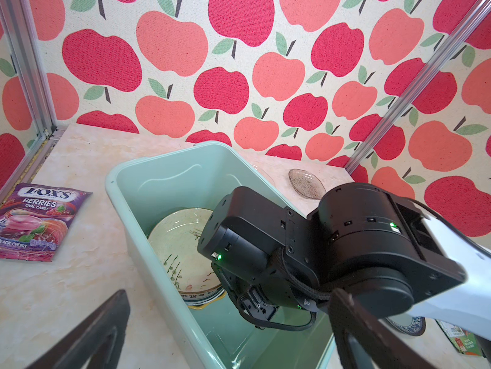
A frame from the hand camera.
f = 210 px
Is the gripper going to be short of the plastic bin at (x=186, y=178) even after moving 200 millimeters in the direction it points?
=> Yes
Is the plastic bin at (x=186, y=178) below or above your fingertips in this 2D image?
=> Above
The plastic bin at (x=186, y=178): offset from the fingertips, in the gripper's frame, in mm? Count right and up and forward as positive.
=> -88, -106, 335
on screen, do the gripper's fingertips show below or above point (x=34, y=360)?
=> Above
